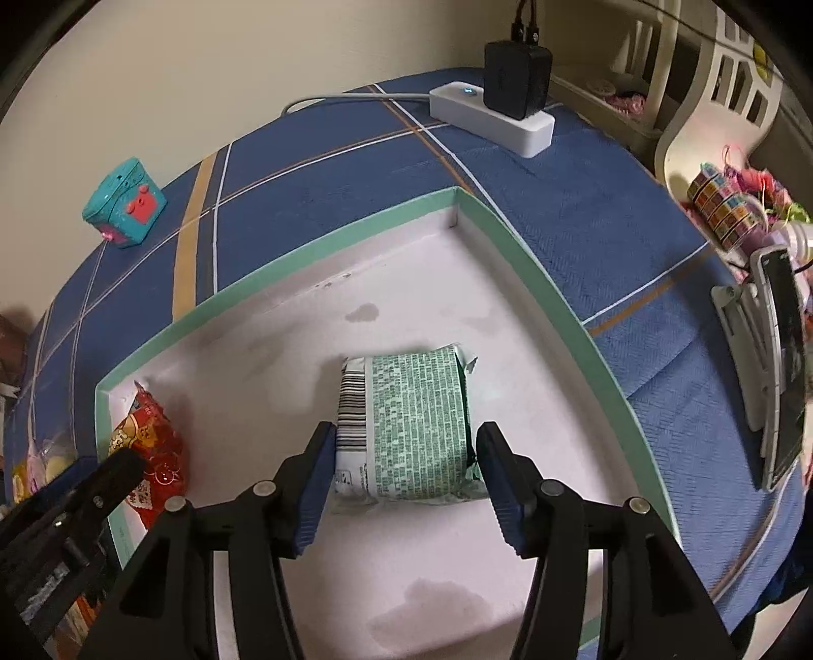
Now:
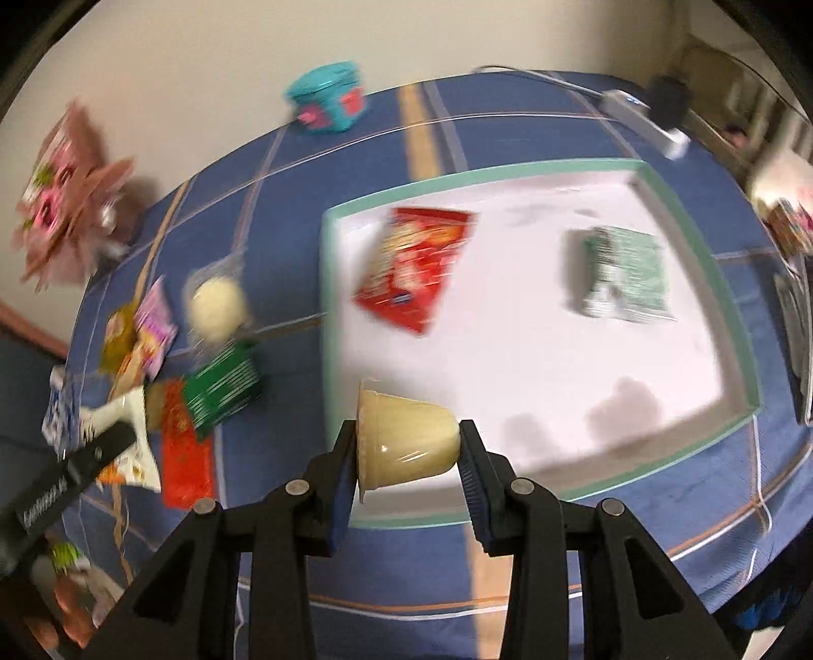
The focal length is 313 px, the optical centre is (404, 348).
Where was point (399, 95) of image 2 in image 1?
[198, 173]
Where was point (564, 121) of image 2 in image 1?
[364, 154]
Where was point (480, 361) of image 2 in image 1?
hidden
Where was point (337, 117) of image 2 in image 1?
[129, 230]
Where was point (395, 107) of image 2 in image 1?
[188, 195]
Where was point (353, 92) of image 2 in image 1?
[142, 193]
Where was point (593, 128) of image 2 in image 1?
[407, 149]
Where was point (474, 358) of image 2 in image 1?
hidden
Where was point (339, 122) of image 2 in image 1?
[133, 234]
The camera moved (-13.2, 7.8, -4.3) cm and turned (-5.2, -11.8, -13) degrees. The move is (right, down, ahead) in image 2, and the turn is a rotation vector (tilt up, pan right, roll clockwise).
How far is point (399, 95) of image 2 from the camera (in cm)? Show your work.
In image 1: (198, 173)
Lens distortion: too large to triangulate
Estimated depth ≈ 33.8 cm
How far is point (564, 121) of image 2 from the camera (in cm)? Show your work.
In image 1: (364, 154)
Lens distortion: too large to triangulate
Estimated depth ≈ 25.1 cm
